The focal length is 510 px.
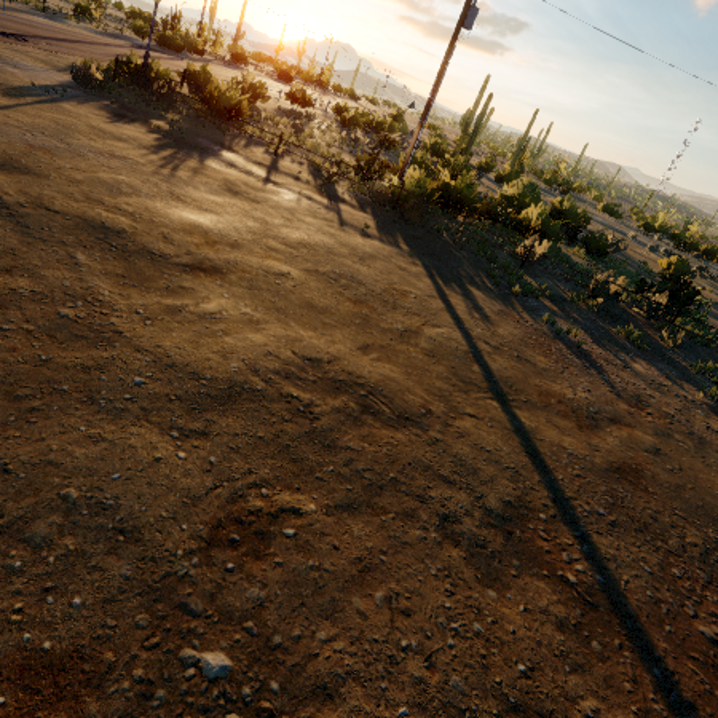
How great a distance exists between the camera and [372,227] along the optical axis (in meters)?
14.8

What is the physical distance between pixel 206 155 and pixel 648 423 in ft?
43.5

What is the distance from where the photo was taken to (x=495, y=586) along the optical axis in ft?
16.3

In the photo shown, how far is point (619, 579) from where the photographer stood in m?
5.64

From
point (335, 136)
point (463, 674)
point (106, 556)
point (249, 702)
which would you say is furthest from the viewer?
point (335, 136)

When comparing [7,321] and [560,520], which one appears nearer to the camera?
[7,321]

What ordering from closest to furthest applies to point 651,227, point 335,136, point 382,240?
point 382,240, point 335,136, point 651,227

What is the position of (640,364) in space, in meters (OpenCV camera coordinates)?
(7.08, 0.07, 12.93)

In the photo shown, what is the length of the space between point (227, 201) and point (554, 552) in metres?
9.78

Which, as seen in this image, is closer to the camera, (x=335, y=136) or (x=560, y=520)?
(x=560, y=520)

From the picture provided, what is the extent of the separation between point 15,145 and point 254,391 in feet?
25.7

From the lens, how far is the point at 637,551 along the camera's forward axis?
6.18 metres

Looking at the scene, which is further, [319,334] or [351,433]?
[319,334]

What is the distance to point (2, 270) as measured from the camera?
6.19m

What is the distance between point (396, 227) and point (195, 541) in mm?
13350

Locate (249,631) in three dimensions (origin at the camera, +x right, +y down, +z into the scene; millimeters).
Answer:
(-764, 1873, 3776)

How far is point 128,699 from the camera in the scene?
318cm

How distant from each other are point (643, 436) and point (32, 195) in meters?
11.1

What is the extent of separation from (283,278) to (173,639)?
6.46 meters

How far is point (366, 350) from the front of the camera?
313 inches

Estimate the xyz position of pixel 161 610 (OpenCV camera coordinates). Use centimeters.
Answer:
(-134, 168, 365)

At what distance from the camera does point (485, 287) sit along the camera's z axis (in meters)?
13.6

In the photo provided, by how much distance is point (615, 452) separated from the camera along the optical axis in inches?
321
